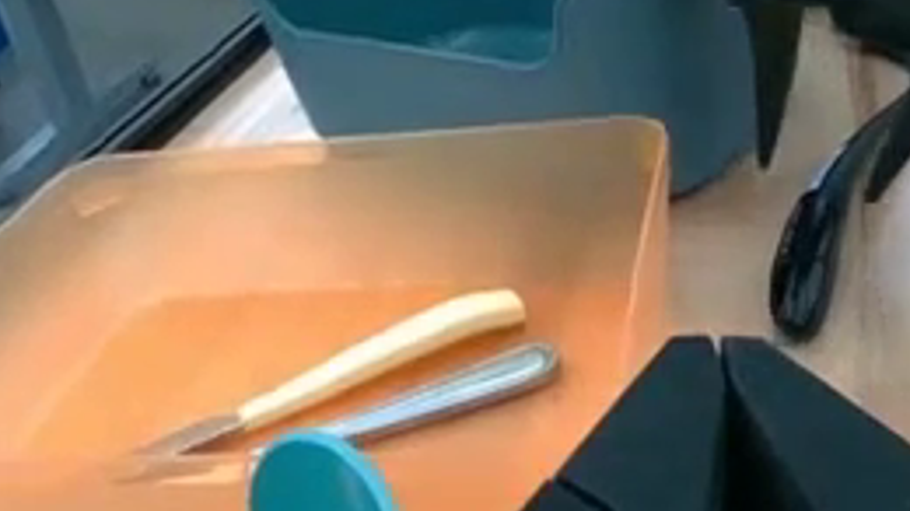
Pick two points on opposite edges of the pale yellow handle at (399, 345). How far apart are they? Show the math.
True size ~ 11.0 cm
Edges: (238, 411), (517, 298)
Apparent size = sqrt((517 - 238)**2 + (411 - 298)**2) = 301 px
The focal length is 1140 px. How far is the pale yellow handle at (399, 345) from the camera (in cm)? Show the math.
Distance from the camera = focal length * true size / apparent size = 1140 * 11.0 / 301 = 41.7 cm
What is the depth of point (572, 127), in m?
0.438
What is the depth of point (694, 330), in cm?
43.7
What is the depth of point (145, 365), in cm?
46.0
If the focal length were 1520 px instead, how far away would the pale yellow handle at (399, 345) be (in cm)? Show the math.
Distance from the camera = focal length * true size / apparent size = 1520 * 11.0 / 301 = 55.5 cm
